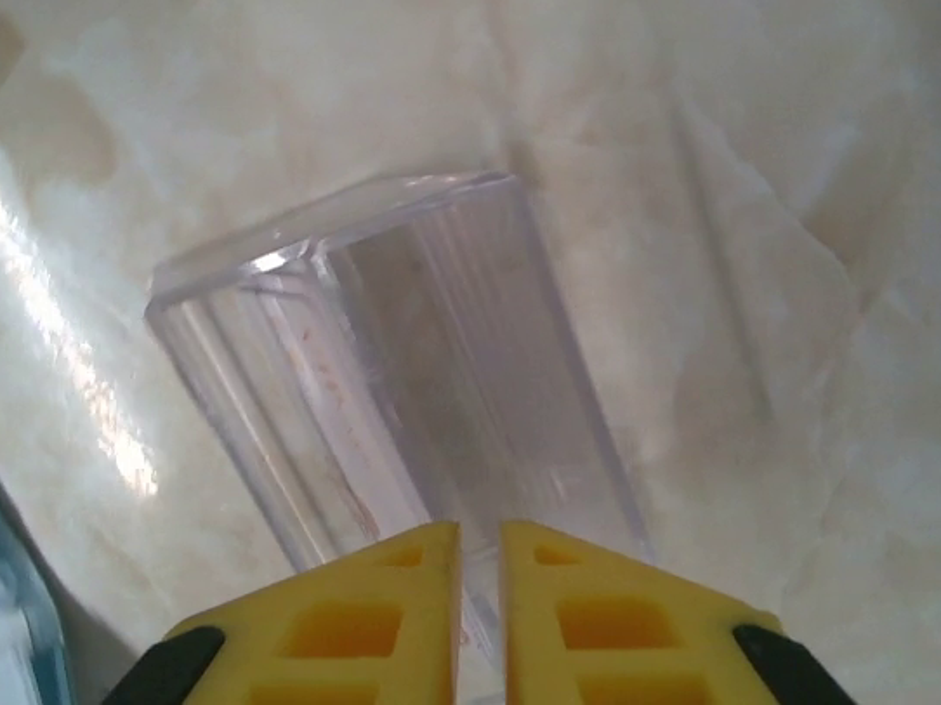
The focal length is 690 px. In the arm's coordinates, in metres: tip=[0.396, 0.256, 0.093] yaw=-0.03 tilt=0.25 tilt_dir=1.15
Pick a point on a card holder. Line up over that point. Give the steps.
Card holder: at (460, 341)
Going straight down, the gripper lands at: (448, 364)
Offset right in the picture ~ 0.003 m
Offset up in the picture ~ 0.006 m
Picture right, in the arm's axes = (cos(yaw), sin(yaw)) = (cos(-0.03), sin(-0.03)) = (1.000, -0.030)
Picture up, in the arm's axes = (-sin(yaw), cos(yaw)) = (0.030, 1.000)
Move = offset right * picture right + offset up * picture up = 0.003 * (1.000, -0.030) + 0.006 * (0.030, 1.000) = (0.003, 0.006) m
Goal = tip + move = (0.396, 0.256) + (0.003, 0.006) = (0.399, 0.262) m
Length of the move = sqrt(0.003**2 + 0.006**2) = 0.007 m
Lined up already (within 0.02 m)? 0.007 < 0.02, so yes
